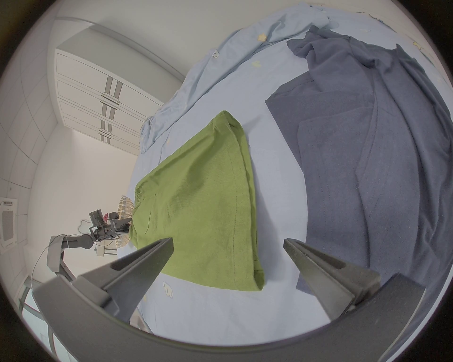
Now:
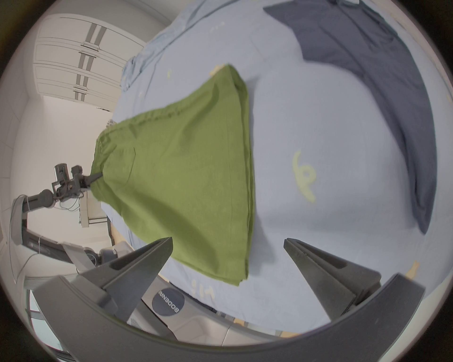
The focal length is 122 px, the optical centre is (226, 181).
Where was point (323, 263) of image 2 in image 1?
on the gripper
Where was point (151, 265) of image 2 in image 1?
on the gripper
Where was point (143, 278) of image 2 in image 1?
on the gripper
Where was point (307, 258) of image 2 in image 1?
on the gripper
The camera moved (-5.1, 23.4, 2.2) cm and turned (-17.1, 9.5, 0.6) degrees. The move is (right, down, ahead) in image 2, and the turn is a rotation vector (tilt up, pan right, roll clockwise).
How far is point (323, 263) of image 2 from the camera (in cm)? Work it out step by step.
Match in image 1: it moves with the camera, so can't triangulate
Depth by eye ≈ 4.7 cm
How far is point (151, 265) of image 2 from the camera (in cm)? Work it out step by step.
Match in image 1: it moves with the camera, so can't triangulate
Depth by eye ≈ 5.9 cm
